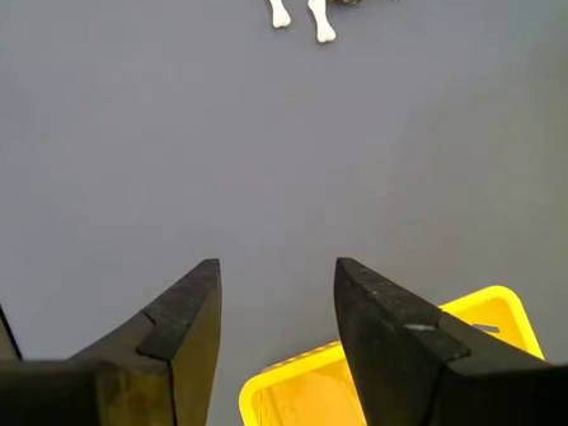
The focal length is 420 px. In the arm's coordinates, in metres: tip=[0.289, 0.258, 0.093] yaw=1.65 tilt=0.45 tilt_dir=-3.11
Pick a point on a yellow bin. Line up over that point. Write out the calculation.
Yellow bin: at (314, 403)
Spot straight below the gripper: (259, 265)
Offset right in the image ≈ 0.026 m
Offset up in the image ≈ -0.065 m
Image right, in the arm's axes = (cos(yaw), sin(yaw)) = (cos(1.65), sin(1.65)) = (-0.079, 0.997)
Image up, in the arm's axes = (-sin(yaw), cos(yaw)) = (-0.997, -0.079)
Move = offset right × image right + offset up × image up = 0.026 × (-0.079, 0.997) + (-0.065) × (-0.997, -0.079) = (0.063, 0.031) m
Goal = tip + move = (0.289, 0.258) + (0.063, 0.031) = (0.352, 0.289) m
Length of the move = √(0.063² + 0.031²) = 0.070 m
Lined up to begin with (within 0.02 m)? 0.070 ≥ 0.02, so no
